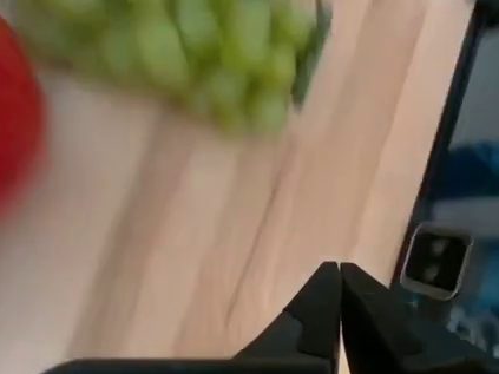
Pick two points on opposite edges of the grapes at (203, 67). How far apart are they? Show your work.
Real span ≈ 10.6 cm
Edge pixels: (59, 67), (312, 67)
Span in pixels = 312 - 59 = 253 px
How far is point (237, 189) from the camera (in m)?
0.203
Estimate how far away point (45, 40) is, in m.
0.132
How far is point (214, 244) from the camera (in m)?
0.198
